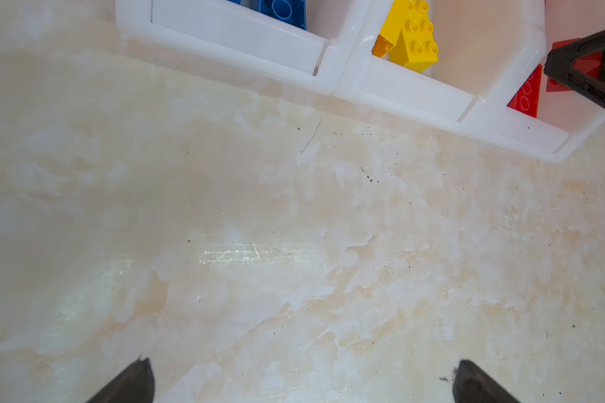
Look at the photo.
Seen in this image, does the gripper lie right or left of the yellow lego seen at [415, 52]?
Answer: left
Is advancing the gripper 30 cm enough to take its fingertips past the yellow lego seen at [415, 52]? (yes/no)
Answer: Yes
